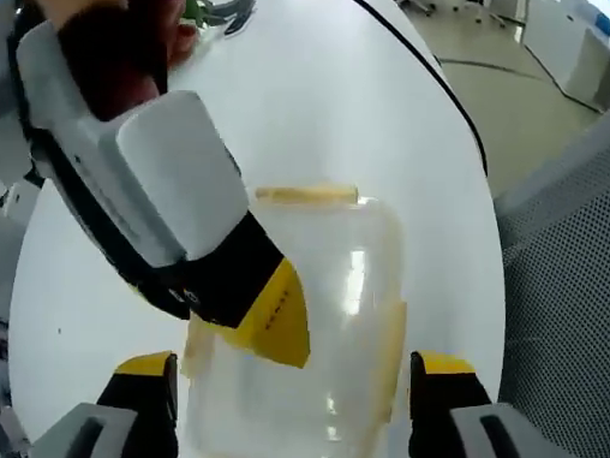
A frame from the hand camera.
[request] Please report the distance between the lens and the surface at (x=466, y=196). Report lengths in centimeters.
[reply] 19.6
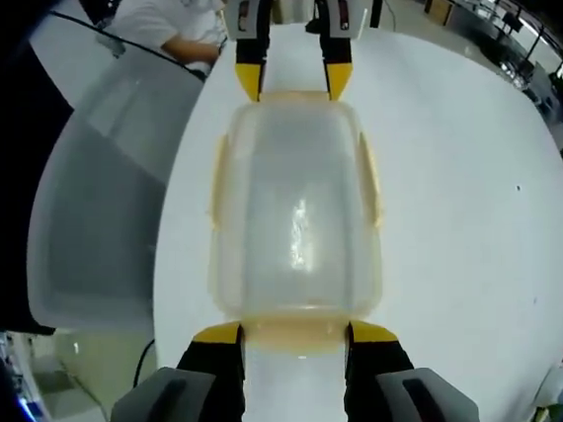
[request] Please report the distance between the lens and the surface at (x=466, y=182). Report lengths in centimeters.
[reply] 20.9
